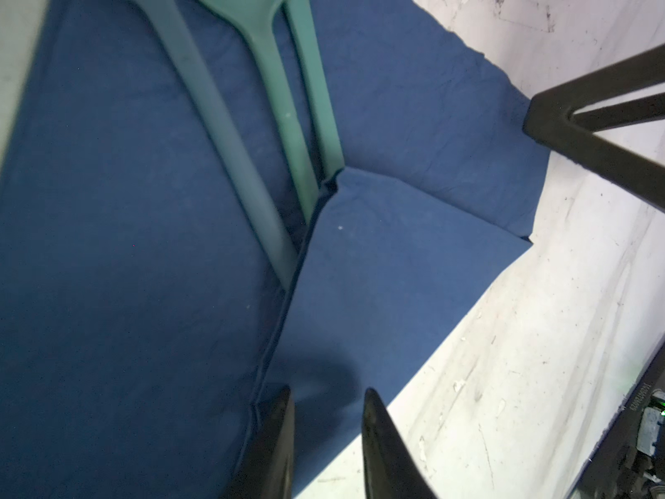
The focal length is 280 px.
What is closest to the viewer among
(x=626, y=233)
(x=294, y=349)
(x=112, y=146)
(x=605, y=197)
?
(x=112, y=146)

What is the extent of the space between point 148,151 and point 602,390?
321mm

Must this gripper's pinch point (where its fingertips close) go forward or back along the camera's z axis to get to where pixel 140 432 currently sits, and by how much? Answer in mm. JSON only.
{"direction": "back", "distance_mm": 18}

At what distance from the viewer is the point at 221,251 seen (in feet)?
0.271

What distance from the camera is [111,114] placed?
6.7 centimetres

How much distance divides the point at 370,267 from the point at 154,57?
3.23 inches

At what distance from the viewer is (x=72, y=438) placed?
71 mm

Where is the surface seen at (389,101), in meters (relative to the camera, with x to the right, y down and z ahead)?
(0.020, -0.050, 0.100)

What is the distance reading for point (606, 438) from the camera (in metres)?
0.231

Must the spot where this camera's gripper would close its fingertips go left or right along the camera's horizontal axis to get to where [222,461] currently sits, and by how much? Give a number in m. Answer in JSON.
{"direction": "left", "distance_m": 0.033}

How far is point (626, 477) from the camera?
0.227m

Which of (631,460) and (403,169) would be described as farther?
(631,460)

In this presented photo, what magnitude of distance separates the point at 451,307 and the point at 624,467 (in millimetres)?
254

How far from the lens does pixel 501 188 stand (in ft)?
0.422

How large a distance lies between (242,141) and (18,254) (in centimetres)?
5.6

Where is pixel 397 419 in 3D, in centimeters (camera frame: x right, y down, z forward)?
(2.8, 6.9, 12.3)

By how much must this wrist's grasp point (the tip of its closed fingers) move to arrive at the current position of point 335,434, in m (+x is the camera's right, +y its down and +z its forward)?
(0.003, 0.012, 0.007)

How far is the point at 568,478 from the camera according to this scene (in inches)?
8.04

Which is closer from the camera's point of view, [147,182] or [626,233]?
[147,182]

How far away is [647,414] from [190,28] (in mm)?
395

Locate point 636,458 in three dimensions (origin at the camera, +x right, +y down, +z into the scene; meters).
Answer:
(0.252, 0.161, 0.236)

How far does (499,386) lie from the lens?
15.7 cm

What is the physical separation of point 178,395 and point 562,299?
0.706ft

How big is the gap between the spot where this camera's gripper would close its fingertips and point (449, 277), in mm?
66

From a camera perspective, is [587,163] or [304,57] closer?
[304,57]

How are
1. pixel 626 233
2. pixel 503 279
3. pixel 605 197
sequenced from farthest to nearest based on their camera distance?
1. pixel 626 233
2. pixel 605 197
3. pixel 503 279

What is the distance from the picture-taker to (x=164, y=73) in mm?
71
